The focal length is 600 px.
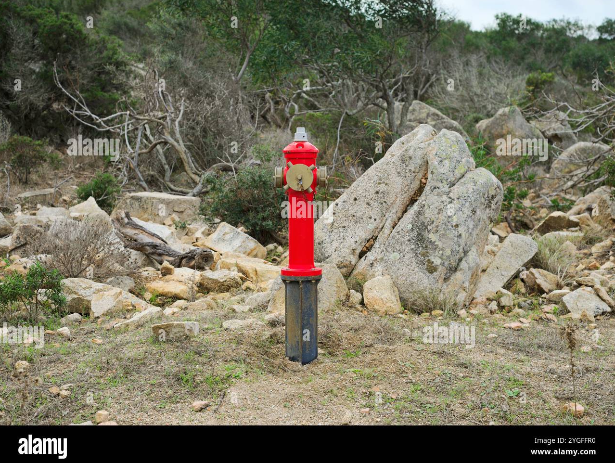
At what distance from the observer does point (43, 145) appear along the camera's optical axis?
13.4 m

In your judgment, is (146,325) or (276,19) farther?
(276,19)

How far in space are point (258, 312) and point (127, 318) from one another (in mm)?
1155

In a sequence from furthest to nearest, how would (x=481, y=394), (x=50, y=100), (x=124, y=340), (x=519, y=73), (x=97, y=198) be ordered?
(x=519, y=73) → (x=50, y=100) → (x=97, y=198) → (x=124, y=340) → (x=481, y=394)

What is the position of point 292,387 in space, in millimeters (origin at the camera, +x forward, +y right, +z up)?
(3744, -94, -972)

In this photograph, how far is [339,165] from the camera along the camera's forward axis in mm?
12199

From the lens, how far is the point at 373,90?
57.4 ft

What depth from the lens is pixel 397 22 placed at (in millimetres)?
15419

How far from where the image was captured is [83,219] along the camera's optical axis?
8.60m

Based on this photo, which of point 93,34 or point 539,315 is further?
point 93,34

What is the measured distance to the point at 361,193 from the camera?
20.6 feet

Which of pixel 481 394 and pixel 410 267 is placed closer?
pixel 481 394

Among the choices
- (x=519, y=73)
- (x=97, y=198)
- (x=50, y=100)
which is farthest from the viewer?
(x=519, y=73)

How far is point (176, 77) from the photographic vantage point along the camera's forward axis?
638 inches

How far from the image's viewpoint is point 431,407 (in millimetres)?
3495

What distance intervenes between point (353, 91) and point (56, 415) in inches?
593

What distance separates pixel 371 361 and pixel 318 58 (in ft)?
37.4

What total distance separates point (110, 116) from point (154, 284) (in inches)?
237

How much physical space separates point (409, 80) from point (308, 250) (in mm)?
16115

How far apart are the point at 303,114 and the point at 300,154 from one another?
1378 centimetres

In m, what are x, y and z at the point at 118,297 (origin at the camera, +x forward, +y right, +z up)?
(5.60, -1.76, -0.62)

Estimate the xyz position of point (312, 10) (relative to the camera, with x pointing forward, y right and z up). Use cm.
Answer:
(1468, 11, 538)

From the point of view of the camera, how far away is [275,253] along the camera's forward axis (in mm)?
8546
